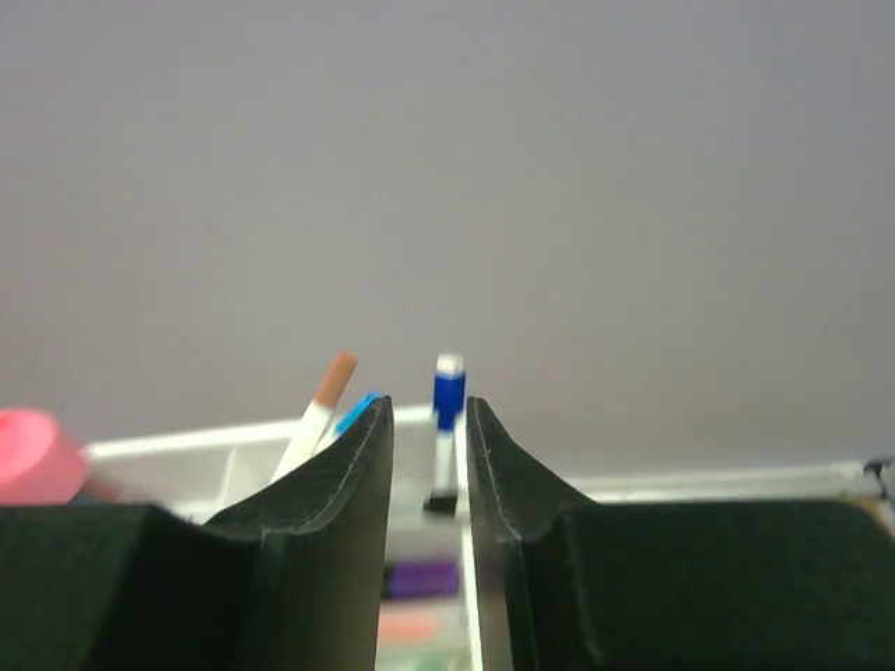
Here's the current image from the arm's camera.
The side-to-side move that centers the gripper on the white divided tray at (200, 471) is 136 millimetres to the left.
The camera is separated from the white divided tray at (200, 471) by 310 millimetres.
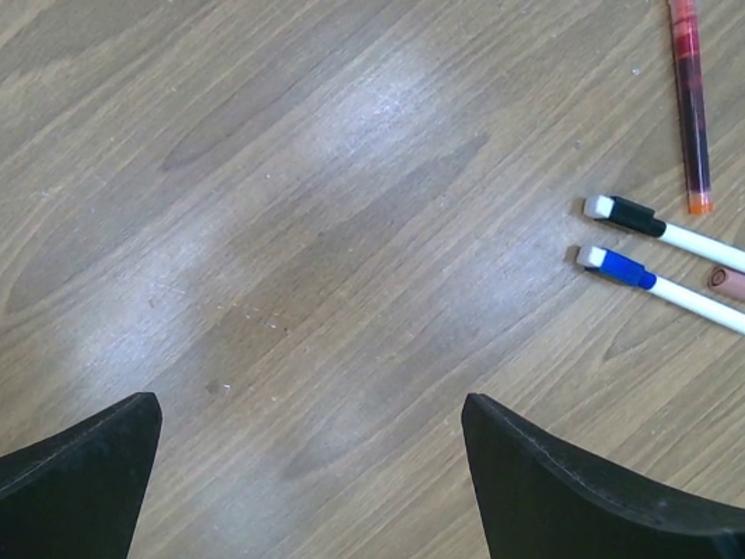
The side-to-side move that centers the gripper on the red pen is 174 millimetres to the right.
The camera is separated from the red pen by 258 millimetres.
